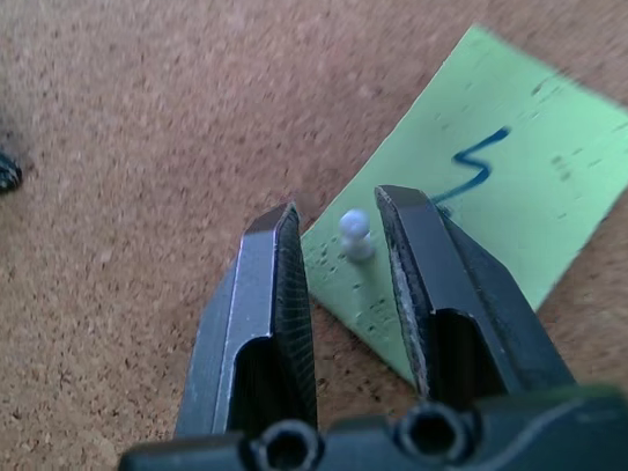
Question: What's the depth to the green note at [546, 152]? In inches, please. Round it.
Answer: 5

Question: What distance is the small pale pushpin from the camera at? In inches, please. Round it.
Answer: 5

